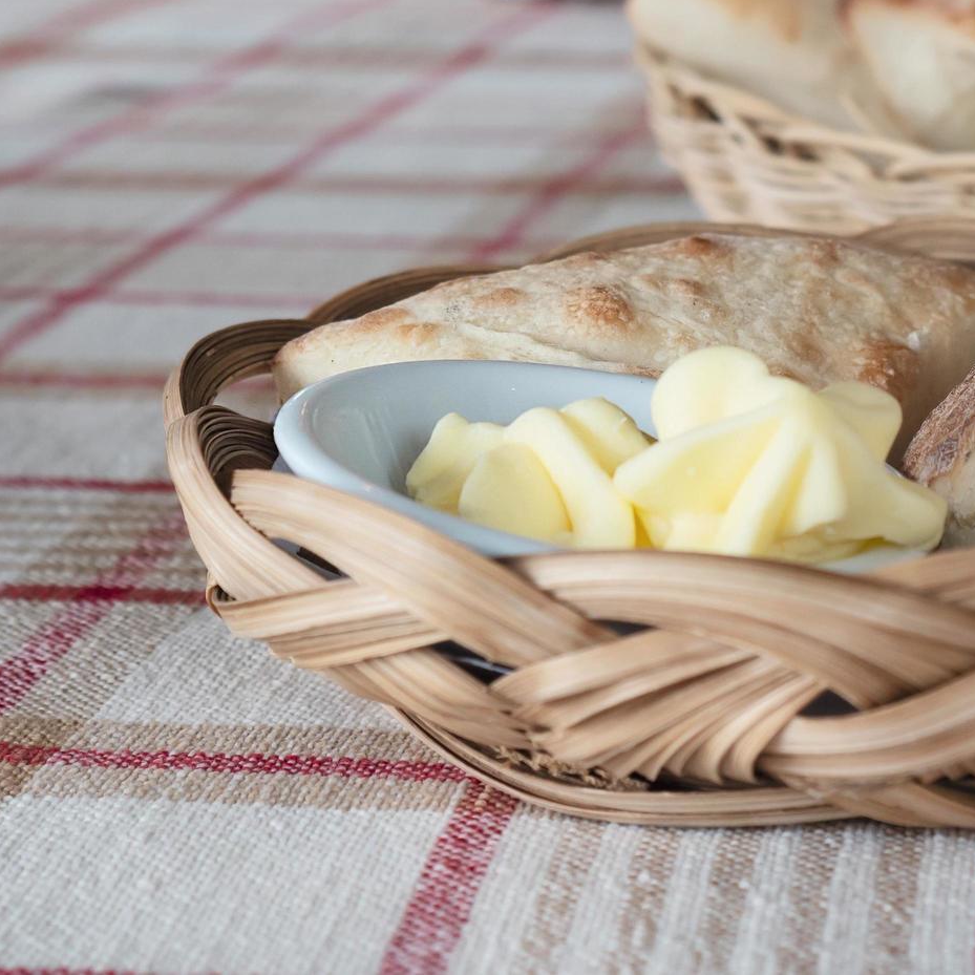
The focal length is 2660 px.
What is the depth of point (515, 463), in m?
0.38
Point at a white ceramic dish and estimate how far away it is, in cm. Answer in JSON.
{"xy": [407, 411], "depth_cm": 41.6}
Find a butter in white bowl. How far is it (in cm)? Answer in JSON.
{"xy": [691, 474], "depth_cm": 36.6}
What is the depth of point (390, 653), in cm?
35.6
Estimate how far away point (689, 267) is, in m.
0.46
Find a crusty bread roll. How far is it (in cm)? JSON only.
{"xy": [696, 313], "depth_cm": 44.1}
